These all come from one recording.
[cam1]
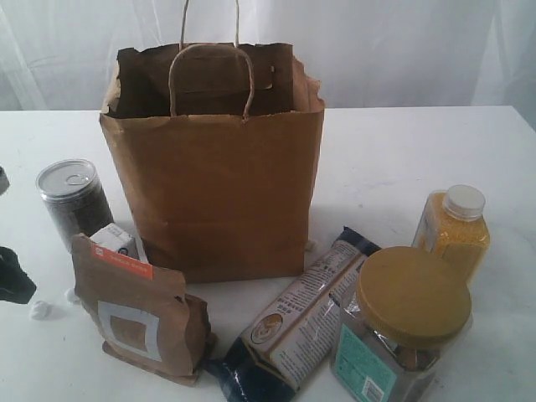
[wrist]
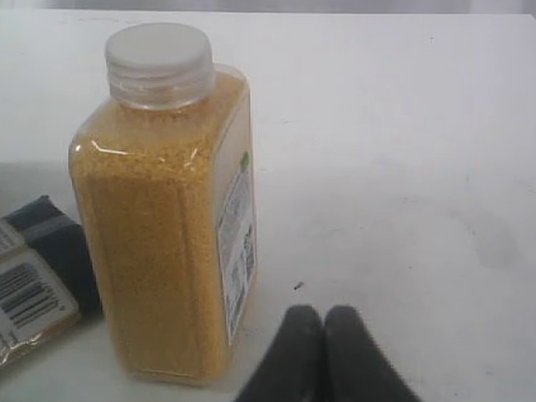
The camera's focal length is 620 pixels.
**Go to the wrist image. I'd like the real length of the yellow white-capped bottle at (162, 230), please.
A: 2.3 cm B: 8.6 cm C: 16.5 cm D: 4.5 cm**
C

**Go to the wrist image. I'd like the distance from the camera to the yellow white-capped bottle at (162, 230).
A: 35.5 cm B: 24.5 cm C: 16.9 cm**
B

